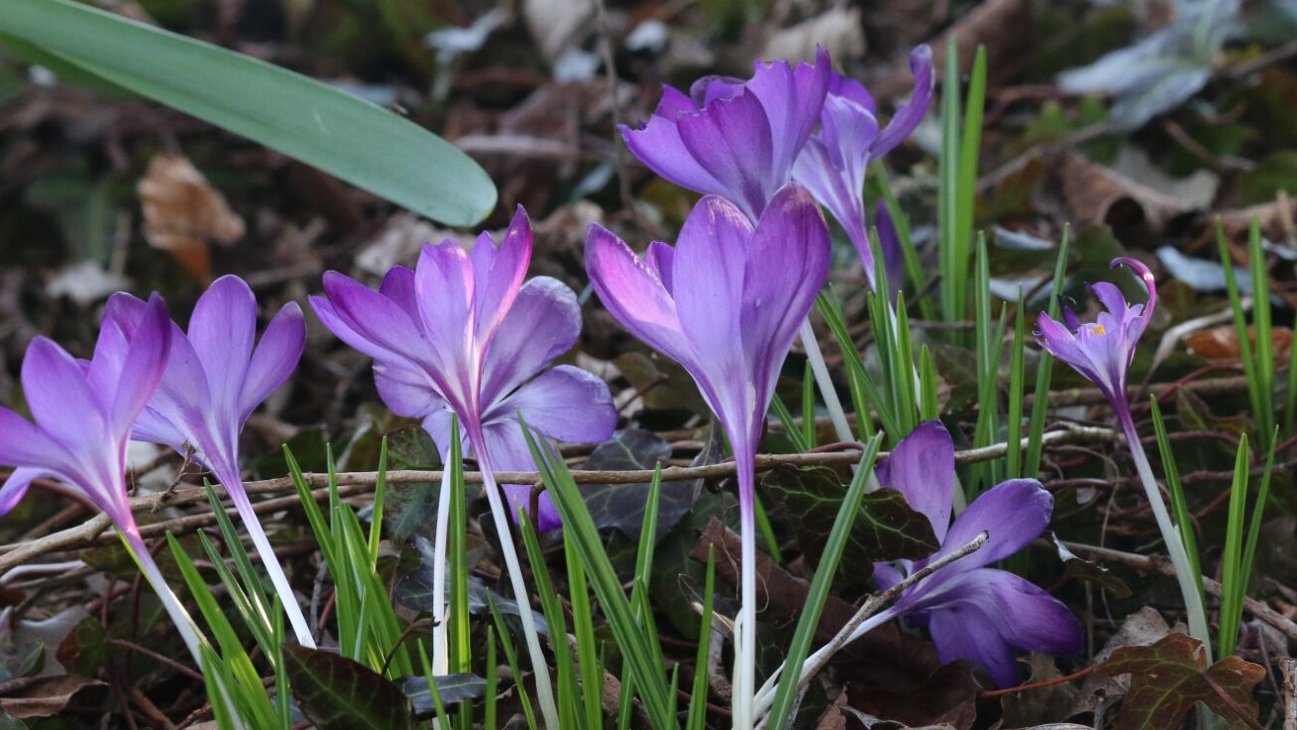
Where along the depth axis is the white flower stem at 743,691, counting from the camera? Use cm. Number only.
27.1

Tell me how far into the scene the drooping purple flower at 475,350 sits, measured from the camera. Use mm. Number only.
299

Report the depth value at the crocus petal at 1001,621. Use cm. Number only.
30.9

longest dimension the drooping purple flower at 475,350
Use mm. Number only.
51

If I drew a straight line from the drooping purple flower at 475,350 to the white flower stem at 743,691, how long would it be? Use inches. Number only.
2.7

